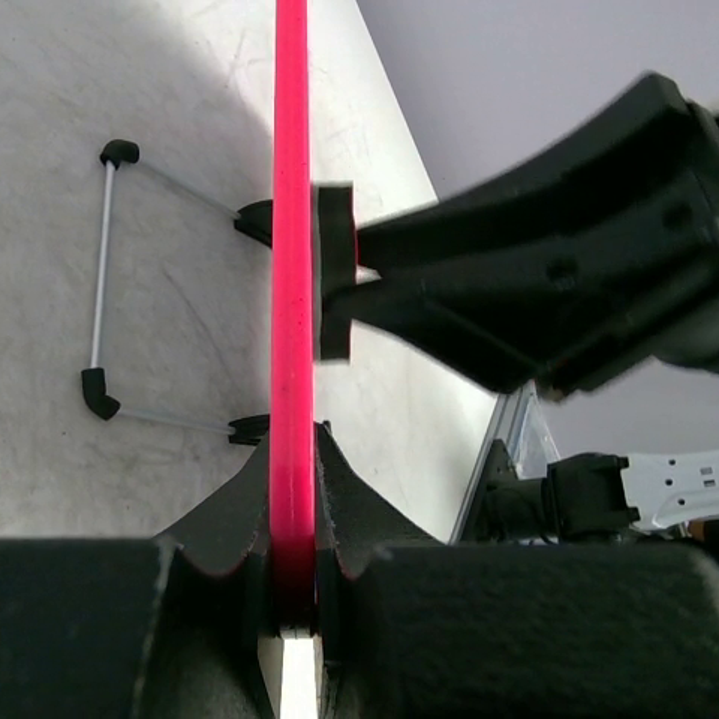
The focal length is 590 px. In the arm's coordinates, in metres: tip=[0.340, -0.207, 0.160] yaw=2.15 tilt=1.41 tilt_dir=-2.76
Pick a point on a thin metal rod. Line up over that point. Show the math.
Thin metal rod: at (110, 168)
Spot straight below the gripper: (10, 510)
Gap right in the picture ≈ 0.013 m
Gap up in the picture ≈ 0.188 m
Picture right, in the arm's axes = (cos(yaw), sin(yaw)) = (cos(2.15), sin(2.15)) = (-0.547, 0.837)
Picture up, in the arm's axes = (-sin(yaw), cos(yaw)) = (-0.837, -0.547)
Move = gap right × picture right + gap up × picture up = 0.013 × (-0.547, 0.837) + 0.188 × (-0.837, -0.547) = (-0.164, -0.092) m
Goal = tip + move = (0.340, -0.207) + (-0.164, -0.092) = (0.176, -0.299) m
Distance to move = √((-0.164)² + (-0.092)²) = 0.188 m
Lined up before moving (within 0.02 m)? 0.188 ≥ 0.02, so no
